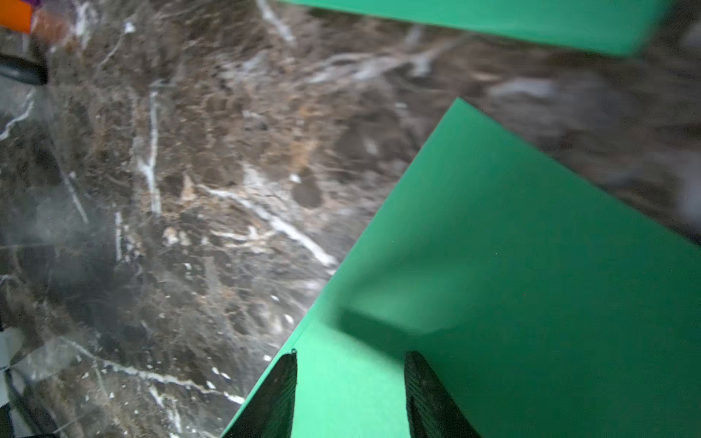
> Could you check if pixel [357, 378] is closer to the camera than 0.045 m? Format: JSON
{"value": false}
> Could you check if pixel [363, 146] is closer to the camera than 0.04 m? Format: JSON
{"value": false}
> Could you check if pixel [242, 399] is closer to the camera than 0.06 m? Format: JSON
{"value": false}
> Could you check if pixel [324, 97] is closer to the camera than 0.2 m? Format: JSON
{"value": true}
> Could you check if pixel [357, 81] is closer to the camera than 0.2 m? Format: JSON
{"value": true}
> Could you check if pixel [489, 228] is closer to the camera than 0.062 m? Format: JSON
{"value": false}
